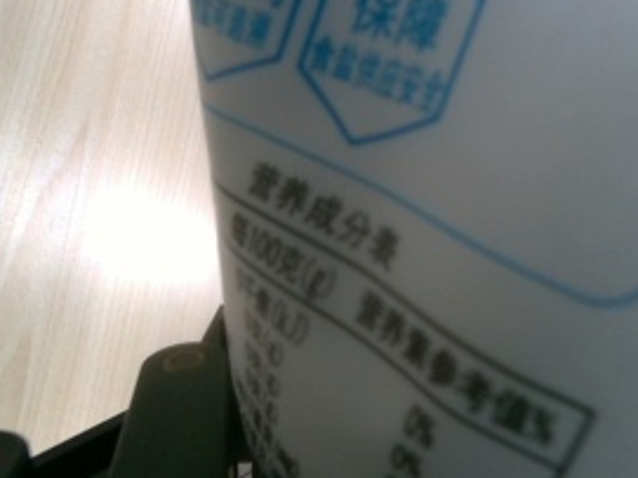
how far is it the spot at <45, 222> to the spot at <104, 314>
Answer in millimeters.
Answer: 72 mm
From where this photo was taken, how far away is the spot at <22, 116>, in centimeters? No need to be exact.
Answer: 18 cm
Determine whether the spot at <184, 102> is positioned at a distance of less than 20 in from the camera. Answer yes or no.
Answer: yes
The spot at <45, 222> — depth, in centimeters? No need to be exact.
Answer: 20 cm
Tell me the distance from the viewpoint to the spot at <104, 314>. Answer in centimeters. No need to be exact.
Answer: 26 cm
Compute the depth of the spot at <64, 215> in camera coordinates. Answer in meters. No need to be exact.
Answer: 0.21 m
